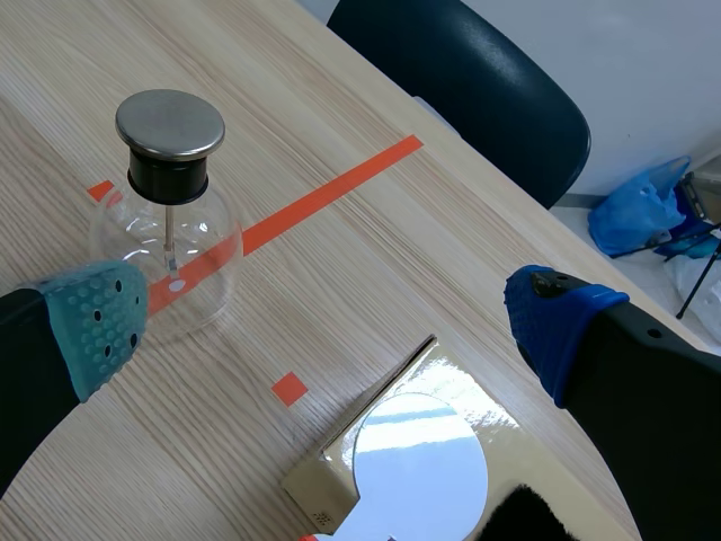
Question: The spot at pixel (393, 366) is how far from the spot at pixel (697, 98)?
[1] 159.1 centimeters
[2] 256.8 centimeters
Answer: 1

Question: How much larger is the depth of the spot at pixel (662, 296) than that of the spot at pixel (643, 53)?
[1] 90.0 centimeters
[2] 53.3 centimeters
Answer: 2

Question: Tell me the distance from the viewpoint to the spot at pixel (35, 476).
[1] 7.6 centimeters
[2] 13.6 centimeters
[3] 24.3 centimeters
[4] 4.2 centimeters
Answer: 3

